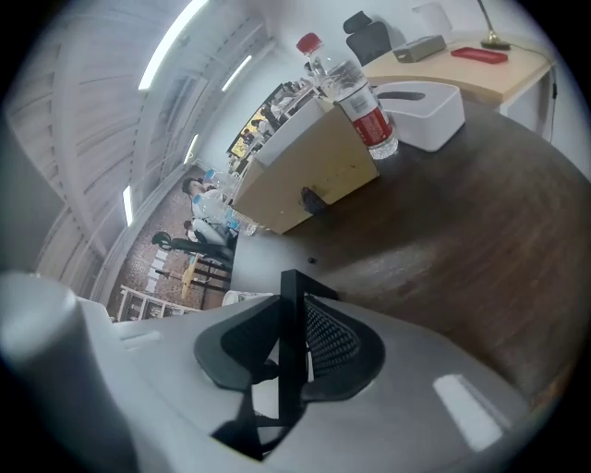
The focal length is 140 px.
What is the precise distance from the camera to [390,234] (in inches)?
6.09

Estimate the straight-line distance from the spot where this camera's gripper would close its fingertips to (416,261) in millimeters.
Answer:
140

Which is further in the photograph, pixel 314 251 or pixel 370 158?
pixel 314 251

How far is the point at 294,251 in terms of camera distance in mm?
271

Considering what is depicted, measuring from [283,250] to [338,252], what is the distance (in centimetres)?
13.4

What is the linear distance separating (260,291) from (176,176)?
516.5 centimetres

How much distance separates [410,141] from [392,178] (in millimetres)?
73

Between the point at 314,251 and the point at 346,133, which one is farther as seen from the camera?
the point at 314,251

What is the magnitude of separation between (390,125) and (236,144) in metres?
4.64

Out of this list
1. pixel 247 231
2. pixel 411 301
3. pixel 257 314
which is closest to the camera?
pixel 257 314

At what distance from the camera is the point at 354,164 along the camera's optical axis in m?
0.18

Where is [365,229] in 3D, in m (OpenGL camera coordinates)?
(0.099, 0.004, -0.183)

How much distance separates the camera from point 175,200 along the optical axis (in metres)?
3.31

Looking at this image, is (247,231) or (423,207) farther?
(247,231)

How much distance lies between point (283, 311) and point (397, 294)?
120mm

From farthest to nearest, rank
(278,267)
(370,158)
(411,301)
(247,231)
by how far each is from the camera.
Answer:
(247,231) → (278,267) → (370,158) → (411,301)

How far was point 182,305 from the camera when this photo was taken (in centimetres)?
235.3

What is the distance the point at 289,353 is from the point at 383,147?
28.7 cm

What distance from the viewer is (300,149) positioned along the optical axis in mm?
166

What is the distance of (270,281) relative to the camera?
0.29 metres

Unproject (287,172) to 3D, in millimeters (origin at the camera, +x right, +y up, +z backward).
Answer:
(-10, 88, -194)

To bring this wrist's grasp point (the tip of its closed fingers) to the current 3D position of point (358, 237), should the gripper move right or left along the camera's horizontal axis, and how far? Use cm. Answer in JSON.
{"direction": "right", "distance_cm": 9.7}

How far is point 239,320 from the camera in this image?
0.07 m

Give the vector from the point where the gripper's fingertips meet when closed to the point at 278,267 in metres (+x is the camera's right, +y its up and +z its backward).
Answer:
(-0.027, -0.021, -0.180)

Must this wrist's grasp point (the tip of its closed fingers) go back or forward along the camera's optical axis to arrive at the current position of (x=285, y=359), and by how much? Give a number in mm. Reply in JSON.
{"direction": "back", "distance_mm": 23}

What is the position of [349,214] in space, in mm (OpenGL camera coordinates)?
(87, 28, -212)

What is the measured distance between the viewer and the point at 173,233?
9.670ft
